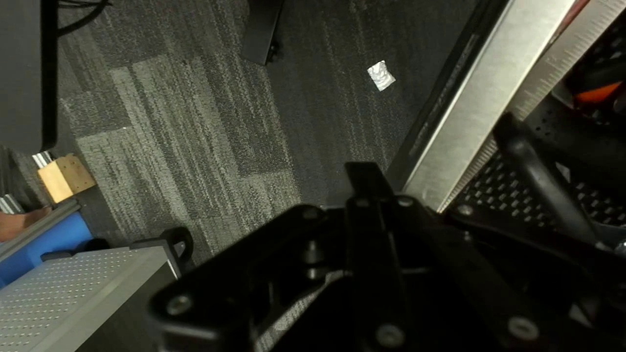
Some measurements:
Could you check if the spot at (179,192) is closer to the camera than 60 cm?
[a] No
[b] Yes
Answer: a
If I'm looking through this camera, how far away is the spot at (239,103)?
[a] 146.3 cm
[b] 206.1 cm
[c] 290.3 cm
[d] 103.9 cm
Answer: d
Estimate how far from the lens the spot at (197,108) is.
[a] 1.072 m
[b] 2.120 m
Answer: a
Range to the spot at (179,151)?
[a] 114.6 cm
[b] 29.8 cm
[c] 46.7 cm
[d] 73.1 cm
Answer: a
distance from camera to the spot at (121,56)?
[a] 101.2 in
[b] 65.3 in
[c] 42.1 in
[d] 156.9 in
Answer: c
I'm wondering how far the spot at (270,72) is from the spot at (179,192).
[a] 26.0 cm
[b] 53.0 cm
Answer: b
